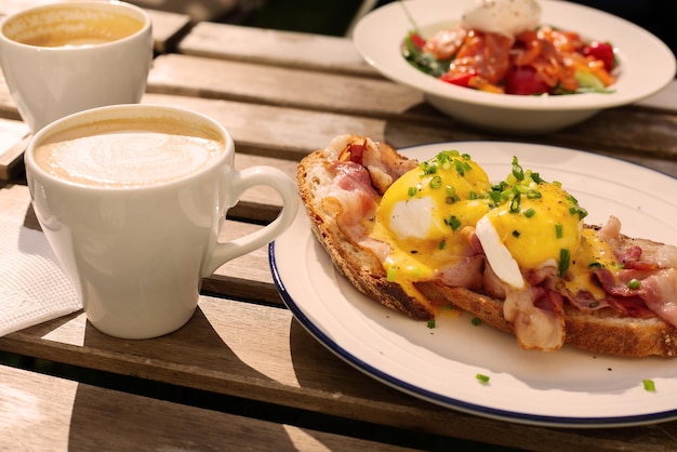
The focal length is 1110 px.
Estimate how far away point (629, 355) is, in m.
0.484
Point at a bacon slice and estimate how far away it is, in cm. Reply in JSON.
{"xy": [535, 318], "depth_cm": 47.3}
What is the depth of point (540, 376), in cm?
47.0
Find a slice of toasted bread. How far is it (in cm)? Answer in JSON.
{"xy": [344, 244], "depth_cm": 52.3}
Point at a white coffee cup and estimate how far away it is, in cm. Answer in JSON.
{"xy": [142, 210], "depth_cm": 44.9}
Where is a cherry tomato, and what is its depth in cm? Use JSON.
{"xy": [525, 81], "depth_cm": 70.5}
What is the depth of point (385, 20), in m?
0.776
